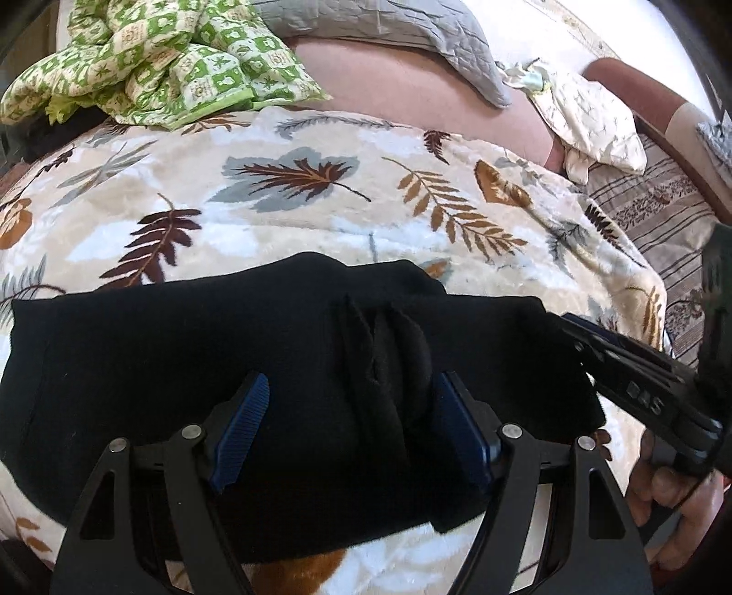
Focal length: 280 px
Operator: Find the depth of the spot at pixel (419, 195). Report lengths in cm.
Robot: 28.6 cm.
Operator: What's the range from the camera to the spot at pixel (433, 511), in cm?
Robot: 9.5 cm.
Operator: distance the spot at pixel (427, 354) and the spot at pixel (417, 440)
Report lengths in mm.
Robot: 40 mm.
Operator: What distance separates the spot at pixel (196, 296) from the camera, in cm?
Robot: 12.5 cm.
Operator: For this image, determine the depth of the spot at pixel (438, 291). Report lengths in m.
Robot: 0.160 m.
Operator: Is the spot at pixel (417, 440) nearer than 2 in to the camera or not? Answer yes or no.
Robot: No.
